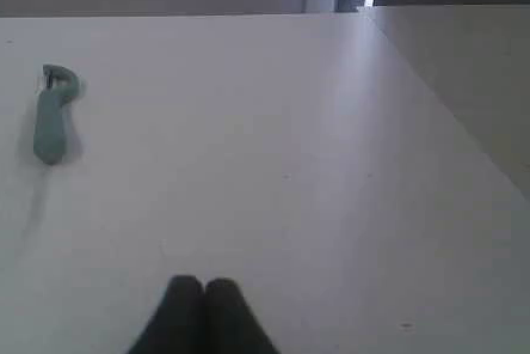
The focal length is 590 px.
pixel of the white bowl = white bowl not visible
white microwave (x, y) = no white microwave in this image
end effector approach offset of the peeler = 37.2 cm
